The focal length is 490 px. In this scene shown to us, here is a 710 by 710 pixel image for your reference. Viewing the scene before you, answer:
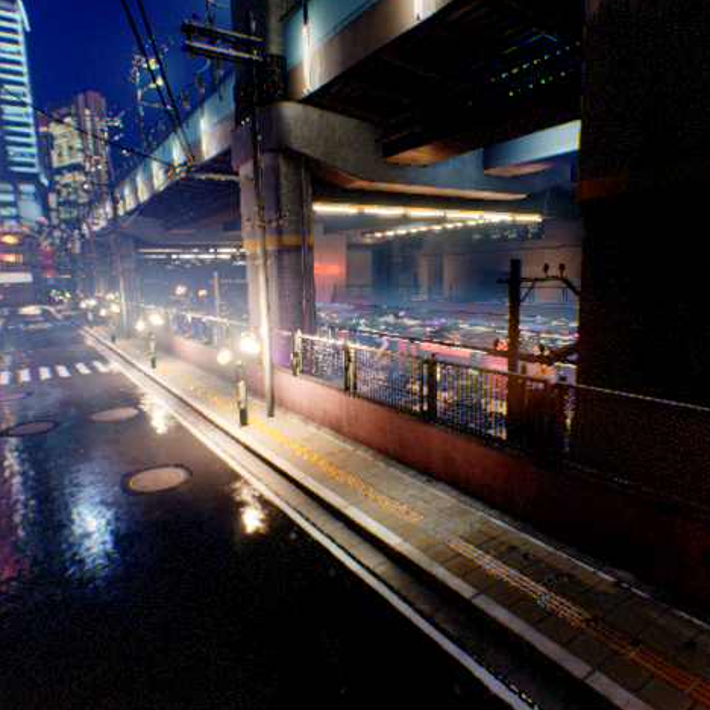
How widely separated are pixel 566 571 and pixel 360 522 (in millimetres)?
2874

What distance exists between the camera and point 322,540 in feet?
24.2

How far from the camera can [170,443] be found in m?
11.8

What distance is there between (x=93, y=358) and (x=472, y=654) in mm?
24584

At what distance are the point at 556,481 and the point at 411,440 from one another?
9.83 ft

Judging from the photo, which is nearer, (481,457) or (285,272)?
(481,457)

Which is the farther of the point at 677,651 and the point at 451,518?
the point at 451,518

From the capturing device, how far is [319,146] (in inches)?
644

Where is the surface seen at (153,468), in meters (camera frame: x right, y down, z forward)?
(-4.32, 2.43, 10.28)

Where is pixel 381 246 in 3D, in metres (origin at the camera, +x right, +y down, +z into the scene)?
(3.19, -13.32, 59.75)

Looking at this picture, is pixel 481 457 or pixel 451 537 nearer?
pixel 451 537

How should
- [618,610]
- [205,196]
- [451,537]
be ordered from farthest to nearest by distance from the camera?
1. [205,196]
2. [451,537]
3. [618,610]

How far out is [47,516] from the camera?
8247 millimetres

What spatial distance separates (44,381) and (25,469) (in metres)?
10.6

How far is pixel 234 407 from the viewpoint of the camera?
14092 millimetres

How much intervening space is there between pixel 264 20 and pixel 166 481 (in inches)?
581

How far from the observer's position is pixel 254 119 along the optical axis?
1177cm

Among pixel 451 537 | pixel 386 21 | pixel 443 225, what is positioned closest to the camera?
pixel 451 537

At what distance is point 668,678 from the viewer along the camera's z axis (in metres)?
4.61

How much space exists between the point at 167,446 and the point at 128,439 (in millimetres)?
1386

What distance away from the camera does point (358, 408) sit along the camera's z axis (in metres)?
10.7

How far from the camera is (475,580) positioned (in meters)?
6.07

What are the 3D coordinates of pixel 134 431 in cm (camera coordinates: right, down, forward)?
(-589, 205, 1274)
